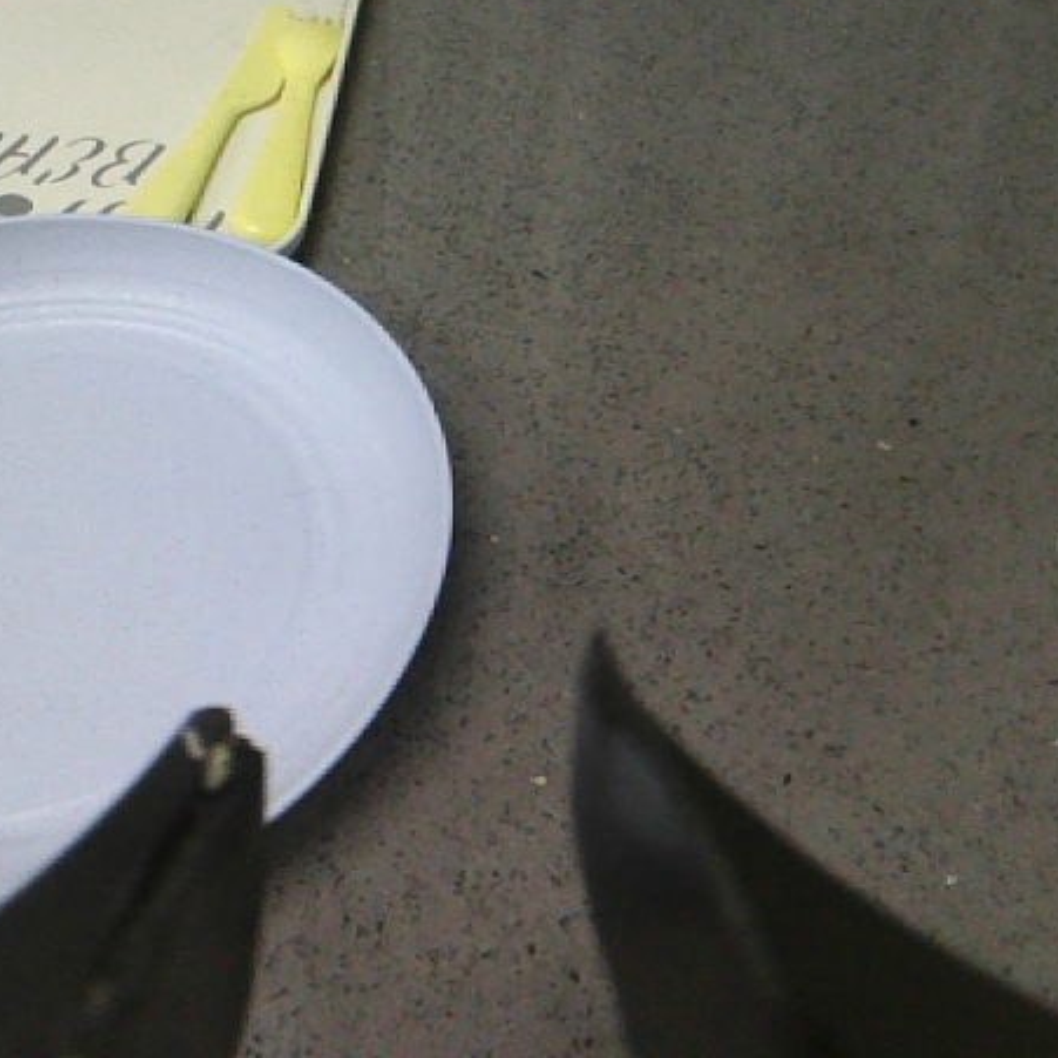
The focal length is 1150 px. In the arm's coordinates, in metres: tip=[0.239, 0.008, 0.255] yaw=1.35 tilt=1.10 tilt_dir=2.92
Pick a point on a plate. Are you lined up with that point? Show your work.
Plate: at (12, 493)
Spot straight below the gripper: below the picture
Gap right in the picture ≈ -0.111 m
Gap up in the picture ≈ 0.161 m
Picture right, in the arm's axes = (cos(yaw), sin(yaw)) = (cos(1.35), sin(1.35)) = (0.219, 0.976)
Picture up, in the arm's axes = (-sin(yaw), cos(yaw)) = (-0.976, 0.219)
Move = gap right × picture right + gap up × picture up = -0.111 × (0.219, 0.976) + 0.161 × (-0.976, 0.219) = (-0.181, -0.073) m
New position = tip + move = (0.239, 0.008) + (-0.181, -0.073) = (0.058, -0.065) m
Length of the move = √((-0.181)² + (-0.073)²) = 0.195 m
Lined up (within 0.02 m)? 0.195 ≥ 0.02, so no
